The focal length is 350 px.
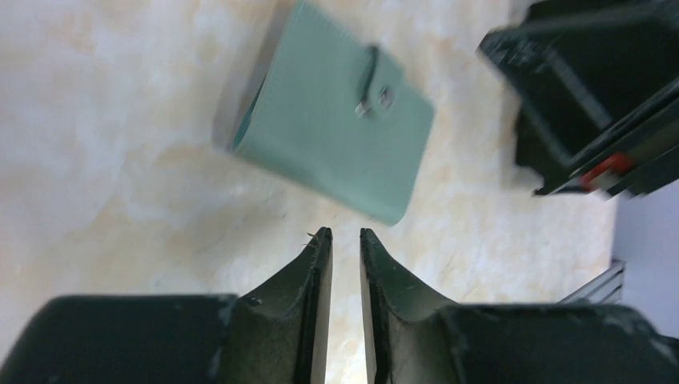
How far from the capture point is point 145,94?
0.128 meters

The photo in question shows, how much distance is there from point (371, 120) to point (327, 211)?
0.054m

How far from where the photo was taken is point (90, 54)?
0.117m

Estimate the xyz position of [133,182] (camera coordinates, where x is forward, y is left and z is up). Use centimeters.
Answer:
(12.9, 7.9, 0.3)

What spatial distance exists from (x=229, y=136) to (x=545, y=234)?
369 mm

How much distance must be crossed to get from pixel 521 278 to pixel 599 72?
0.266 metres

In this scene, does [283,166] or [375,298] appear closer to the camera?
[375,298]

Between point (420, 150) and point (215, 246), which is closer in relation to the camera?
point (215, 246)

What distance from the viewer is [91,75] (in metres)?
0.118

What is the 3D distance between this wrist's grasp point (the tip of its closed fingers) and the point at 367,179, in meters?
0.042

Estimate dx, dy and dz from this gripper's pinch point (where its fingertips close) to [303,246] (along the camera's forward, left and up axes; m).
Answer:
(0.031, 0.021, -0.009)

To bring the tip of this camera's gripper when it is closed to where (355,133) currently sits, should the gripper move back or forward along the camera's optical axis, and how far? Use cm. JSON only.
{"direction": "forward", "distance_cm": 2.4}

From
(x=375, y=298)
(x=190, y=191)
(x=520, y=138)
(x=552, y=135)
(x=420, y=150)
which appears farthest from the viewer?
(x=520, y=138)

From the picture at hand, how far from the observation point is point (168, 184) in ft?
0.447

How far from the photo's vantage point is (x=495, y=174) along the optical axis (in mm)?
299

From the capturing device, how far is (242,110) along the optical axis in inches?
5.87

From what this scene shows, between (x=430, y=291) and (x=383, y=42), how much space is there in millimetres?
163

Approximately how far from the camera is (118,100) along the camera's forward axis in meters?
0.123

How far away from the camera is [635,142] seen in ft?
0.430

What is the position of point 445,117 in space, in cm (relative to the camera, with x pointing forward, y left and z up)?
(24.6, -7.1, 5.3)

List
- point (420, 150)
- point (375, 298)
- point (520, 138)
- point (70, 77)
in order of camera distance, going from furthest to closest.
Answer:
point (520, 138), point (420, 150), point (70, 77), point (375, 298)

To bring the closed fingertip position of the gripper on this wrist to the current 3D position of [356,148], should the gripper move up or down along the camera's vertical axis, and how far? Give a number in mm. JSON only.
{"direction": "up", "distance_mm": 41}

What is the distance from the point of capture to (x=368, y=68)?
0.175 meters

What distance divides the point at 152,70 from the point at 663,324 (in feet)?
2.702

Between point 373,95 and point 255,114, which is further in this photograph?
point 373,95

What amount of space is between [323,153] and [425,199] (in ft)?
0.353

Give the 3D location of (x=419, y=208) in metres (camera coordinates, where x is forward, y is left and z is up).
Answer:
(0.238, -0.051, -0.011)
